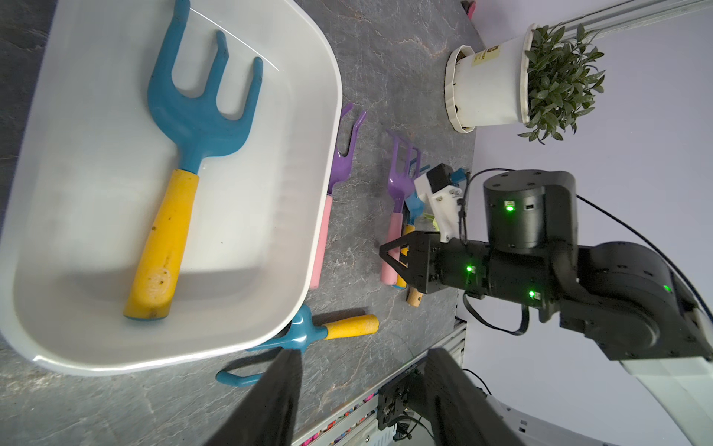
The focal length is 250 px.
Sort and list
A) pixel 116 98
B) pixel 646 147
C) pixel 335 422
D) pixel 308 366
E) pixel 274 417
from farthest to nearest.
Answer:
pixel 646 147 → pixel 335 422 → pixel 308 366 → pixel 116 98 → pixel 274 417

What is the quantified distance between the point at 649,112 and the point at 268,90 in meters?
0.748

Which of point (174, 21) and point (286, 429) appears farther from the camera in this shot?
point (174, 21)

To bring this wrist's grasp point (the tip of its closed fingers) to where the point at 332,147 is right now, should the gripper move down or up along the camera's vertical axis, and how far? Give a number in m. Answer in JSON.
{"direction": "up", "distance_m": 0.111}

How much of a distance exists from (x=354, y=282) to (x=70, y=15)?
332 mm

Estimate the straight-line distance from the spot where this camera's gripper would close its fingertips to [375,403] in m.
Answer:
0.416

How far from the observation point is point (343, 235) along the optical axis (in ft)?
1.094

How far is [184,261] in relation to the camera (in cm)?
20.2

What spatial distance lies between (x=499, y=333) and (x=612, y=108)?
56.7 centimetres

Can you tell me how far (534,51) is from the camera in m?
0.417

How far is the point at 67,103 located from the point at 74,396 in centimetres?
17.7

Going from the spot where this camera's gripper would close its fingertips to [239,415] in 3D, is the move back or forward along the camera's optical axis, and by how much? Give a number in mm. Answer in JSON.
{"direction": "back", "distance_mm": 30}

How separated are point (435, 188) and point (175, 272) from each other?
265 millimetres

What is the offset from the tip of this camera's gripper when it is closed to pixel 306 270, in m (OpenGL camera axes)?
(-0.045, 0.010, -0.121)

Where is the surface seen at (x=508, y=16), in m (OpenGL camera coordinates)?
(0.356, 0.456, -0.599)

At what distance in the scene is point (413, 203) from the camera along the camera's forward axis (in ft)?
1.432

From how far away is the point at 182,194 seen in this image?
0.181m

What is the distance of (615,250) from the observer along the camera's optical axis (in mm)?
191

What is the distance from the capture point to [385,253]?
1.152 ft

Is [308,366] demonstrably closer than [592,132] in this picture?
Yes

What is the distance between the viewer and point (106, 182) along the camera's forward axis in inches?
6.54

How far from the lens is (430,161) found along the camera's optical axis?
1.604 ft

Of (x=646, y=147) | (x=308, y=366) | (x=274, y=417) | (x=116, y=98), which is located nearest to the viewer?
(x=274, y=417)

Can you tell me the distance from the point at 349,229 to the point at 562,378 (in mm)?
651

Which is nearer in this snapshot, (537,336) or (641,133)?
(641,133)

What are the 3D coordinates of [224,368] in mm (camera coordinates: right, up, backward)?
(-128, -131, -236)

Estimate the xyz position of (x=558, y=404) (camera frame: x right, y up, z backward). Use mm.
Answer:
(473, -412, -595)
